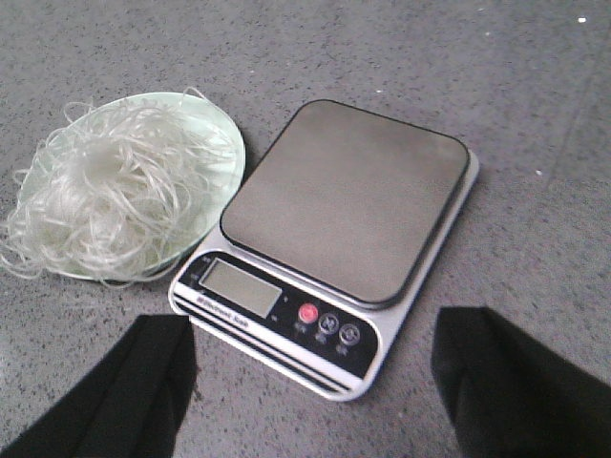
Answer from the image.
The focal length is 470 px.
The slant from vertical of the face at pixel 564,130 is 90°.
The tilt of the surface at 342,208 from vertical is 88°.
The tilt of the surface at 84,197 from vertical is 53°.
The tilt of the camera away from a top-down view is 32°.
